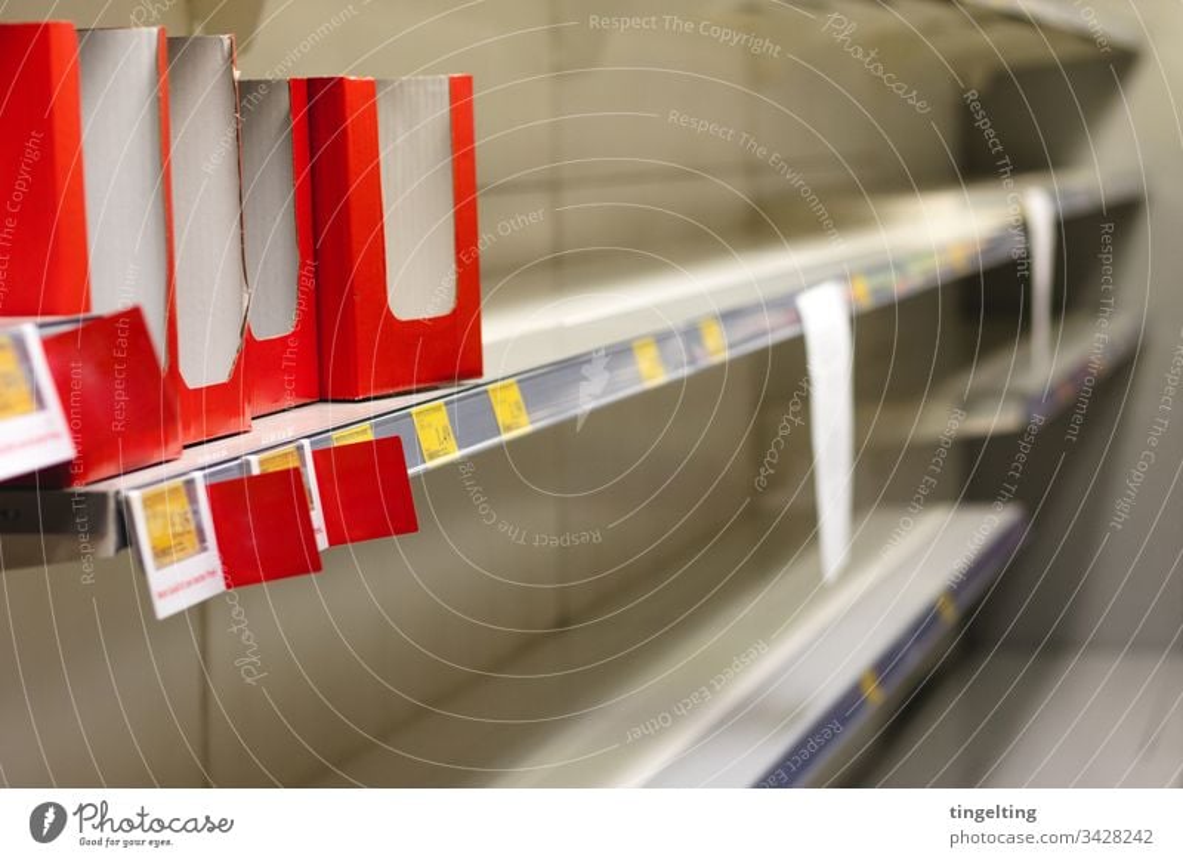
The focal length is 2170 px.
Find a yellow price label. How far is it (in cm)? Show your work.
Pixel: (172, 524)
Opposite edges: (169, 484), (176, 562)
Span in pixels = sqrt((176 - 169)^2 + (562 - 484)^2) = 78 px
Physical span: about 4.0 cm
Depth = focal length * physical span / span in pixels = 2170 * 4.0 / 78 = 111.3 cm
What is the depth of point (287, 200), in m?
1.297
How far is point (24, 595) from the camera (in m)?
1.405
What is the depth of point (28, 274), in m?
1.126
